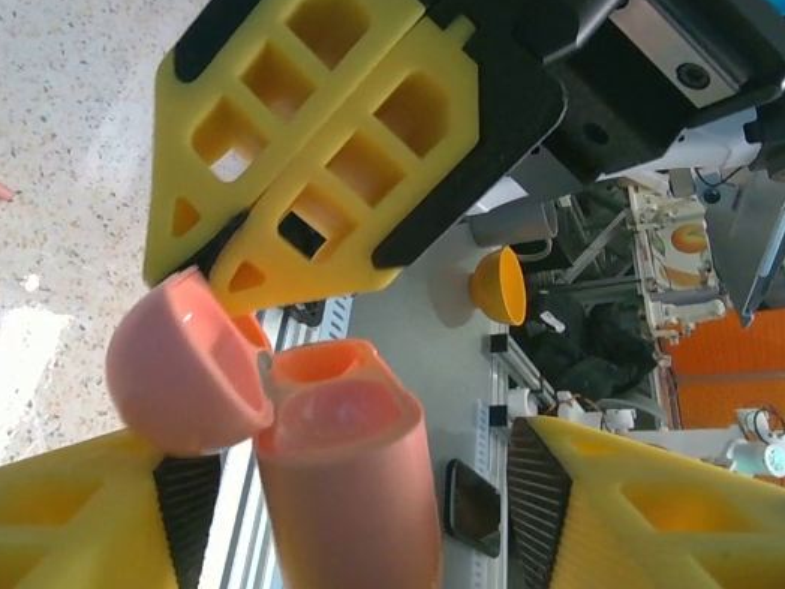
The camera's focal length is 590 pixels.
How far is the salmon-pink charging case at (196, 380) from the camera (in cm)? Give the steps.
Actual size: about 1.9 cm
Endpoints: (144, 298), (236, 442)
Size in pixels = sqrt((236 - 144)^2 + (442 - 298)^2) = 171 px
Distance from the camera = focal length * actual size / size in pixels = 590 * 1.9 / 171 = 6.6 cm
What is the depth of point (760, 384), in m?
3.356
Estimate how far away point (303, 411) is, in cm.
7.6
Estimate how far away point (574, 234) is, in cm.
369.1
